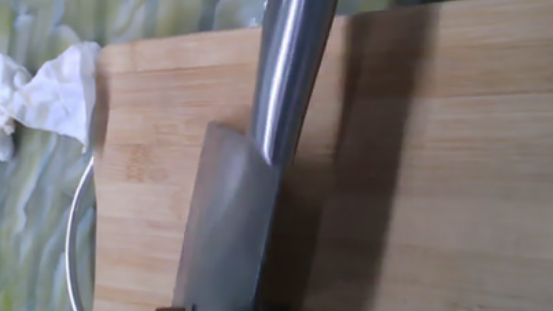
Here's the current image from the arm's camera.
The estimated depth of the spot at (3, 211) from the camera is 41.2 cm.
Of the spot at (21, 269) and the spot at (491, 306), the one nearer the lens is the spot at (491, 306).
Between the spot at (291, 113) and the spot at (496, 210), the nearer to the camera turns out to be the spot at (291, 113).
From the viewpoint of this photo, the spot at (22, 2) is 40.5 cm away.
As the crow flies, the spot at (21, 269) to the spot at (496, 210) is 30.4 cm.
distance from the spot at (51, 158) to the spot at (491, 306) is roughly 27.5 cm
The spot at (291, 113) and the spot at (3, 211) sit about 29.2 cm from each other.
